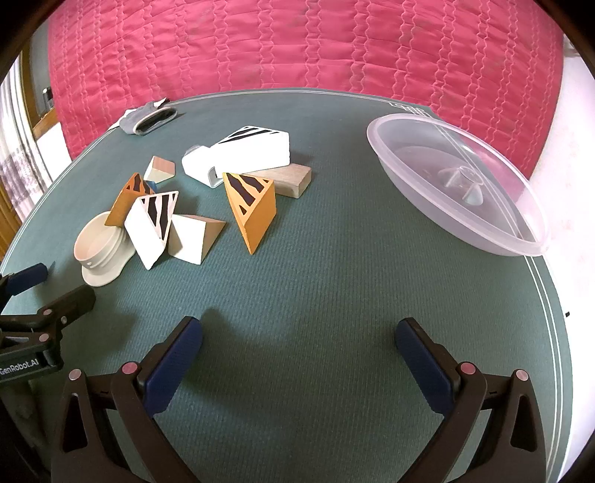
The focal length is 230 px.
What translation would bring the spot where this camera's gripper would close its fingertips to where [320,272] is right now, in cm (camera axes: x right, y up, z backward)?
(1.2, 2.5, -0.4)

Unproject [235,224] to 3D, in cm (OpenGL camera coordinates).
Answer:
(-4.4, 1.9, -15.7)

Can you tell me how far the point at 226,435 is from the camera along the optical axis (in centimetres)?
7.8

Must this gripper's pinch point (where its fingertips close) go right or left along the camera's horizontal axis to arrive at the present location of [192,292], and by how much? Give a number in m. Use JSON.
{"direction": "left", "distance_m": 0.064}

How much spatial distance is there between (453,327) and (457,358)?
2.0 cm

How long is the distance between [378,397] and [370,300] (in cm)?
5.4

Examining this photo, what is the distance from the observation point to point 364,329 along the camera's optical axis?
0.367ft

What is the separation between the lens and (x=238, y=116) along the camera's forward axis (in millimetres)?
294

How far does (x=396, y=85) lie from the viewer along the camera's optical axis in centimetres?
38.0

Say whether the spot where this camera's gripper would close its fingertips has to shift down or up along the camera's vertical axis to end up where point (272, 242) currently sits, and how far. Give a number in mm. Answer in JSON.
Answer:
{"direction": "up", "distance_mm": 43}

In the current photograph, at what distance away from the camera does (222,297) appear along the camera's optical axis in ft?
0.40

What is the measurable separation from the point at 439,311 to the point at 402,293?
1.07 inches

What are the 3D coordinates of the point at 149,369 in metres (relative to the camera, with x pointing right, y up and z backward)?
(-0.052, -0.041, -0.060)

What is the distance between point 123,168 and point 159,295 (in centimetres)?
22.5

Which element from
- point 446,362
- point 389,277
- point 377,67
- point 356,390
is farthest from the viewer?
point 377,67

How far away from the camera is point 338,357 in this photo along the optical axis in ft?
0.34

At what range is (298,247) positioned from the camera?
0.474 ft

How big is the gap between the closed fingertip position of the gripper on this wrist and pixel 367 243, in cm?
6.3

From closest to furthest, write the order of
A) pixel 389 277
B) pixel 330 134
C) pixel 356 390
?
1. pixel 356 390
2. pixel 389 277
3. pixel 330 134

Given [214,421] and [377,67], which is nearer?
[214,421]

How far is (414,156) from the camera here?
0.724 feet

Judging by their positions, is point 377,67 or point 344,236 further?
point 377,67

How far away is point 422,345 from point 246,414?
0.275 ft

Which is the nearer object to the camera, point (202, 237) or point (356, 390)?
point (356, 390)

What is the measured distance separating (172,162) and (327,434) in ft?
0.91

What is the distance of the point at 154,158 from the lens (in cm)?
19.1

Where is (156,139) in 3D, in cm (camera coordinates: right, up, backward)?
(-21.5, 17.1, -26.9)
